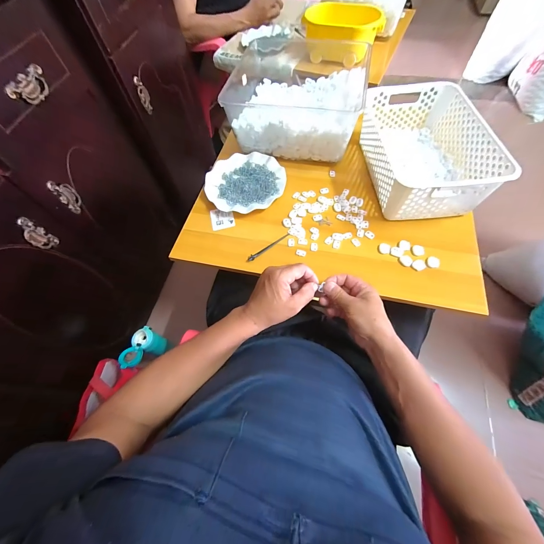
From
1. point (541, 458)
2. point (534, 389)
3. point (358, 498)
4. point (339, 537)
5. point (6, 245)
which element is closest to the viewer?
point (339, 537)

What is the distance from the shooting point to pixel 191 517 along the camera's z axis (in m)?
0.164

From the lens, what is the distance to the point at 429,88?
56.4cm

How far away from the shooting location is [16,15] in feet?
1.436

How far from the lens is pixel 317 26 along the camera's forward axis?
791 mm

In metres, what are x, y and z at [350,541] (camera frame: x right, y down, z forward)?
(0.054, 0.185, 0.174)

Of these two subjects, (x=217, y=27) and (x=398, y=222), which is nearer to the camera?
(x=398, y=222)

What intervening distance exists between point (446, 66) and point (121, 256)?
228.6cm

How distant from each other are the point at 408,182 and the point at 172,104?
0.797 metres

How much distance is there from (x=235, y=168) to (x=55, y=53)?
40.8cm

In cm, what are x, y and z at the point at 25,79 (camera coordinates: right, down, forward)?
(-44.5, -34.8, 45.6)

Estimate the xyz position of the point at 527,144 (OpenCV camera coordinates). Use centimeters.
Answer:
(149.0, -74.6, 148.0)

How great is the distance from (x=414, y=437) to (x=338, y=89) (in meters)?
0.743

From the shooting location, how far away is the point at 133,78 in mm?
659

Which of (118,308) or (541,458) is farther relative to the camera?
(541,458)

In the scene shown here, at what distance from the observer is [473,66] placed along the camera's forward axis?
161.1cm

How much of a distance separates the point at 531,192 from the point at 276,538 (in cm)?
218.4

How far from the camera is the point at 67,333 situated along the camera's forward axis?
0.696 metres

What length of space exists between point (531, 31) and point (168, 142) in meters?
1.969

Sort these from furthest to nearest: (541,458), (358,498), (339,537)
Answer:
(541,458)
(358,498)
(339,537)

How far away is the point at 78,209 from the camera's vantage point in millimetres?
607

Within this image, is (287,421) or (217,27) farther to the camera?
(217,27)

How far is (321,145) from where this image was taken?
572 mm
